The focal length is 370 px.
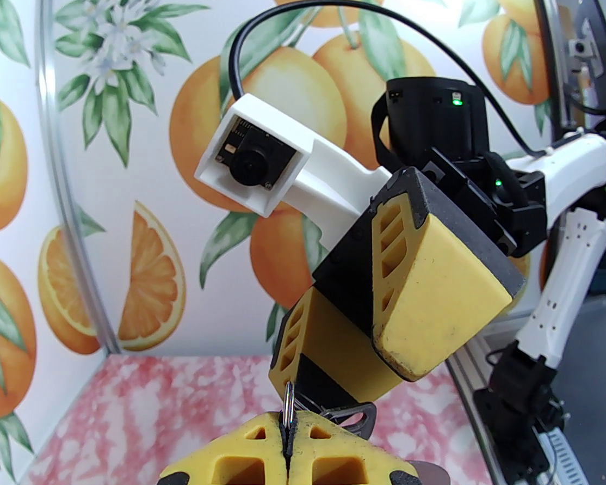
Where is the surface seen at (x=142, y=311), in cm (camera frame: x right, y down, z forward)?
(-34.3, 14.7, 72.8)

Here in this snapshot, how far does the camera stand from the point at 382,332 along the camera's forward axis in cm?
9.3

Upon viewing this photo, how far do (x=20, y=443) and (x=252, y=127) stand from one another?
2.146 ft

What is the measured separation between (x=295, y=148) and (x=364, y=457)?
11.7cm

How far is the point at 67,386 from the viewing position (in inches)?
22.58

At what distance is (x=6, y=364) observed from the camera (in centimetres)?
42.3

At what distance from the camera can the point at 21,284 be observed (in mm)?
499

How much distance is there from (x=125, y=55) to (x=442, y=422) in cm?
82.0

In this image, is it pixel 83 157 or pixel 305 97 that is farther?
pixel 83 157

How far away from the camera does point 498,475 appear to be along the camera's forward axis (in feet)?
1.150

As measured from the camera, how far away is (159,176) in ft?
2.073

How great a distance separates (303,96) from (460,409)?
56.3 centimetres

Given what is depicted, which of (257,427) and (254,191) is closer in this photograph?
(257,427)

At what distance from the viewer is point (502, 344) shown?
0.615 metres

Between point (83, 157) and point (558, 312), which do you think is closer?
point (558, 312)

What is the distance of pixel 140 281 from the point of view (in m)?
0.704

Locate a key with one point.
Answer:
(289, 401)

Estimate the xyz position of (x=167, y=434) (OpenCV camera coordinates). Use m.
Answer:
(-0.213, 0.305, 0.496)
